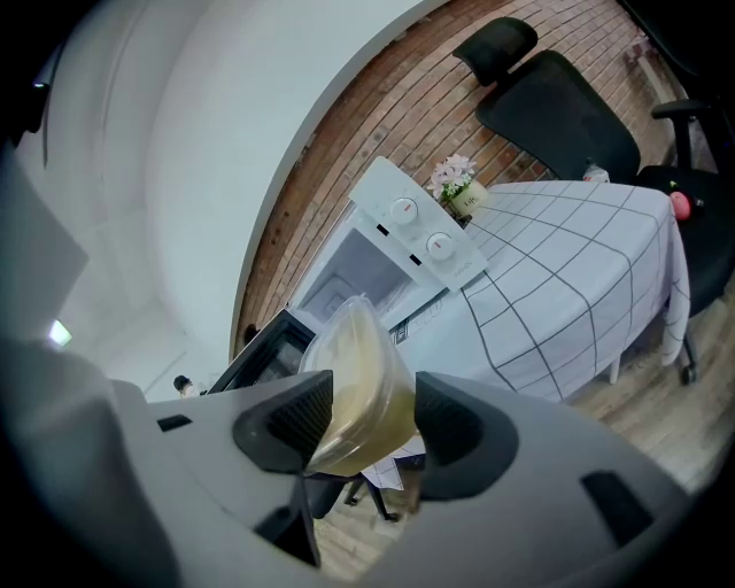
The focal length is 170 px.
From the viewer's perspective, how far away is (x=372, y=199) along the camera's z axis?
0.799ft

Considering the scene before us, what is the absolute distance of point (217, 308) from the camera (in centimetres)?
117.3

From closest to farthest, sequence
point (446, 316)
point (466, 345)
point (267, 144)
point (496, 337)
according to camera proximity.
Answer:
point (496, 337) → point (466, 345) → point (446, 316) → point (267, 144)

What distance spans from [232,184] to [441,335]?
3.379 ft

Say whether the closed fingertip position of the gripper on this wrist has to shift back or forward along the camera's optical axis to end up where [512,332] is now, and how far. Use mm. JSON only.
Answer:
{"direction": "forward", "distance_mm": 54}

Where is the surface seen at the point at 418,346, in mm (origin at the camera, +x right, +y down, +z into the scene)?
(86, 101, 303)

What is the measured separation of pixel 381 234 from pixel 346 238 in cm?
7.0

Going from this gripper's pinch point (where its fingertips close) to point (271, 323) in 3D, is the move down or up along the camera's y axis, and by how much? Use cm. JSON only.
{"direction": "down", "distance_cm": 2.8}

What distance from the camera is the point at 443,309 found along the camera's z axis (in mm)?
311

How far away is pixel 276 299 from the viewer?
3.718 feet

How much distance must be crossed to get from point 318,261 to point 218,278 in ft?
3.676

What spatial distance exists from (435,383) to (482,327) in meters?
0.160

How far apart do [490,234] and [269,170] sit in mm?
813

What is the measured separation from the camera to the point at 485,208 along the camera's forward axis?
443 mm

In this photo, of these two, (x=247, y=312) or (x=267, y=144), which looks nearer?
(x=267, y=144)

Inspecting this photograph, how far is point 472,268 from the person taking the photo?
0.259m

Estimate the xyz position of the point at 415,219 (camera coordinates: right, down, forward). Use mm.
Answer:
(65, -106, 244)

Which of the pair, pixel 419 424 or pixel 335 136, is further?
pixel 335 136

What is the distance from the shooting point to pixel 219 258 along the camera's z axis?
2.862 ft

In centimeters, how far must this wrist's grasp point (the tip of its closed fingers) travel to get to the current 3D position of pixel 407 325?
30.1

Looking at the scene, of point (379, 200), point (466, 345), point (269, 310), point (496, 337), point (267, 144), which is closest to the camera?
point (496, 337)

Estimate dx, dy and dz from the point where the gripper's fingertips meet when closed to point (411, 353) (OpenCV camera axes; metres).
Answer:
(0.082, 0.062, 0.201)

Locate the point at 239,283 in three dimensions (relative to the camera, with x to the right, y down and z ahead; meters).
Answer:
(-0.845, -0.051, 0.957)

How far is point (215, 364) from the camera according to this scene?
2.044 meters

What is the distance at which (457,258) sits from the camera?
258 mm

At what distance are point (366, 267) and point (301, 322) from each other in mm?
310

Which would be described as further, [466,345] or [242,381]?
[242,381]
